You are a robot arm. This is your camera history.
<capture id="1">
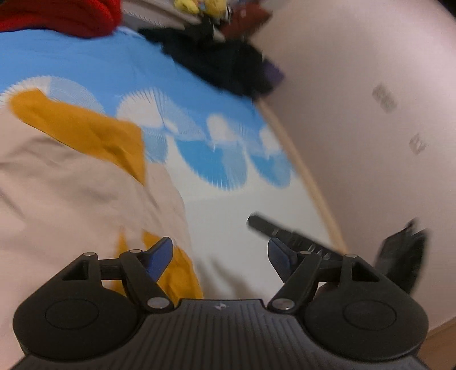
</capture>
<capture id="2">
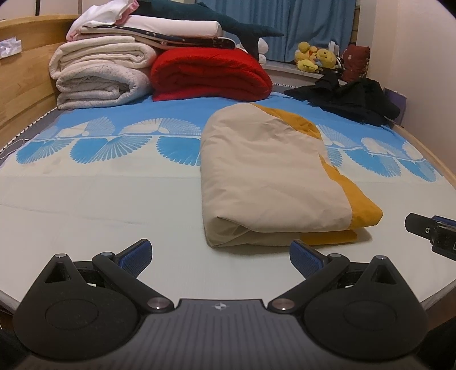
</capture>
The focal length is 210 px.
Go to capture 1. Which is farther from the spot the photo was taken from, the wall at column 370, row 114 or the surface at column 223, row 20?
The surface at column 223, row 20
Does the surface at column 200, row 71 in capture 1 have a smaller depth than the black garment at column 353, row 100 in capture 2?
Yep
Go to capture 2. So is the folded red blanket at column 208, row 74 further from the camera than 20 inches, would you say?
Yep
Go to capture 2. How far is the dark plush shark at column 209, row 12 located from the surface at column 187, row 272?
Roughly 46.8 inches
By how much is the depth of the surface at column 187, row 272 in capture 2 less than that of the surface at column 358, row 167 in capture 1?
30.5 inches
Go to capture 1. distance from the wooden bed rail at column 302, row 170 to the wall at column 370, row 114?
Roughly 24.6 inches
